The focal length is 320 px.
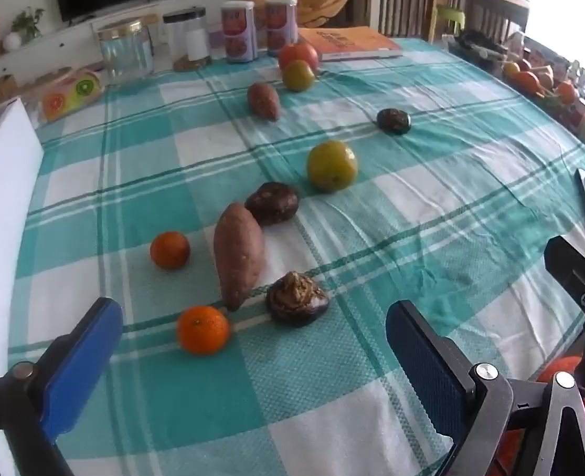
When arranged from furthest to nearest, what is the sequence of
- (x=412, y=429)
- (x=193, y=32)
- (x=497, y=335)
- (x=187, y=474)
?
1. (x=193, y=32)
2. (x=497, y=335)
3. (x=412, y=429)
4. (x=187, y=474)

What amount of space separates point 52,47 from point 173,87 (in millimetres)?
2539

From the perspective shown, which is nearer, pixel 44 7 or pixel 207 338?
pixel 207 338

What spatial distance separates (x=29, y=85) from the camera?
1.782 meters

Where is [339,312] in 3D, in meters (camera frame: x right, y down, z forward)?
(0.035, 0.055, 0.234)

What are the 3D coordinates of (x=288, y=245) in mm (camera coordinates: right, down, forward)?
(-3, 6, 273)

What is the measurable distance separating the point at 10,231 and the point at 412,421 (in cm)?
38.8

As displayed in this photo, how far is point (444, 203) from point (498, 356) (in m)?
0.167

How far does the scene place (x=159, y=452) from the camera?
16.1cm

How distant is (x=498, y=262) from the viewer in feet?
0.865

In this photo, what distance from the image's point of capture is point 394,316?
11.3cm

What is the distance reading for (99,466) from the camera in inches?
5.74

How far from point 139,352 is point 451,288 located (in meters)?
0.248

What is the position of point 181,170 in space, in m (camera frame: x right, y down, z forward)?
(-0.121, -0.074, 0.336)

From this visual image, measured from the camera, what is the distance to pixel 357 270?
257 mm

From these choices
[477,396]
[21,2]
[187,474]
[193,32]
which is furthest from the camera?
[21,2]

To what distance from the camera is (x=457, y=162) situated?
1.177 feet

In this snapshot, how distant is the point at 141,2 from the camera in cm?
199.2

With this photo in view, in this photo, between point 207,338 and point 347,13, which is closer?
point 207,338

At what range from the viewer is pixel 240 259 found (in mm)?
226

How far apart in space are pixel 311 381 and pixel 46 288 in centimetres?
23.8

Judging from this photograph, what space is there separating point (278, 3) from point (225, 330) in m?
0.575

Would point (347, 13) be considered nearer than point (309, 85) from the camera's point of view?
No
